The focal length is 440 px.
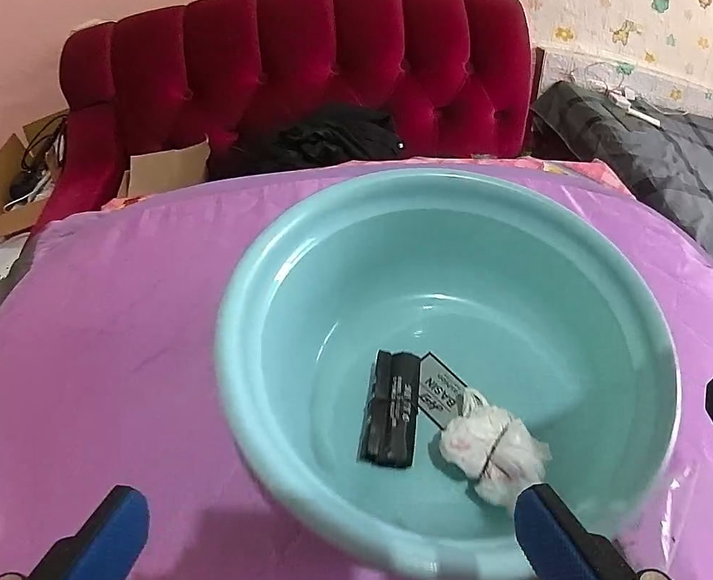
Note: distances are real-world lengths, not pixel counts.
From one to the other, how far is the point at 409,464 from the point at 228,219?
11.60 inches

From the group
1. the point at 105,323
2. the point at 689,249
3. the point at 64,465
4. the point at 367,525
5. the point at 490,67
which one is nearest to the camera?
the point at 367,525

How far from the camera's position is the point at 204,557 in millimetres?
223

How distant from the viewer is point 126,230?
16.31 inches

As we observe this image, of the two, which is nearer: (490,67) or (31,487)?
(31,487)

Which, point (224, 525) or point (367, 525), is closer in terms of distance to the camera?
point (367, 525)

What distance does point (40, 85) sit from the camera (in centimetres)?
96.9

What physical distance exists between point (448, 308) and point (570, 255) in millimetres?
107

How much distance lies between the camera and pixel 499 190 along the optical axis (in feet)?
1.025

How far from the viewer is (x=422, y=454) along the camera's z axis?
273 mm

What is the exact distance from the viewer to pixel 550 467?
0.253m

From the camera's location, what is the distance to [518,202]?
309 millimetres

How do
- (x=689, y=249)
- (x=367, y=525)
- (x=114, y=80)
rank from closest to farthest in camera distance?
(x=367, y=525), (x=689, y=249), (x=114, y=80)

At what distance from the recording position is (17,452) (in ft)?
0.828

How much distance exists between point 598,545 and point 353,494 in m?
0.202

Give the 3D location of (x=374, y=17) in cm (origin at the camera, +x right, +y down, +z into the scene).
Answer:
(5.7, -69.5, 96.5)

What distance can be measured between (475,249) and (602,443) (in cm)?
17.1

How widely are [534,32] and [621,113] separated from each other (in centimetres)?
36.1

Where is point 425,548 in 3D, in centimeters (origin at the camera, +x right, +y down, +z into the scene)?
(3.0, 10.3, 15.5)

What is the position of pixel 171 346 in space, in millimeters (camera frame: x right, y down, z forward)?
(-146, 41, 325)

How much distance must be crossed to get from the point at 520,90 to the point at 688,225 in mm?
570

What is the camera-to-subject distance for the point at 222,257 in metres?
0.391

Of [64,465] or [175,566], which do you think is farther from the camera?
[64,465]
